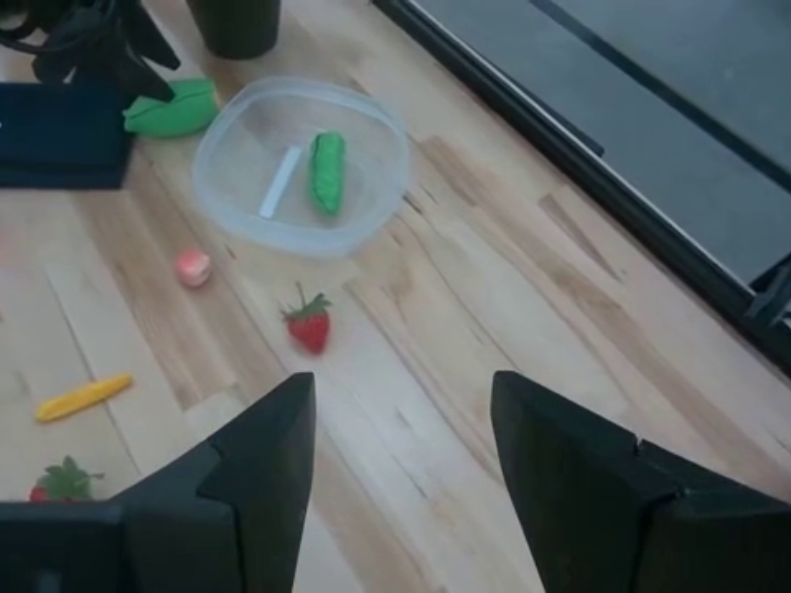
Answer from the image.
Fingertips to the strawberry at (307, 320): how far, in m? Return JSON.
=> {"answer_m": 0.295}
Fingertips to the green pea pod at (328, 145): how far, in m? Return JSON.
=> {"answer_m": 0.400}
